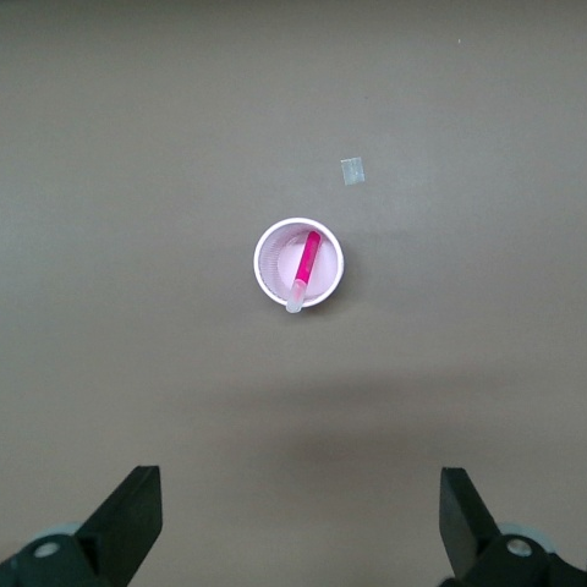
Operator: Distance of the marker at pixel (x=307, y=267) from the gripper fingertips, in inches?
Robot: 14.4 in
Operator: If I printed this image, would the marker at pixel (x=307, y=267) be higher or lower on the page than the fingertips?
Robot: higher
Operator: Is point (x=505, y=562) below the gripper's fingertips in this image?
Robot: yes
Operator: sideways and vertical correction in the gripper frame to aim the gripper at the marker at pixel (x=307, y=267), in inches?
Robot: left: 0.7 in, up: 2.6 in
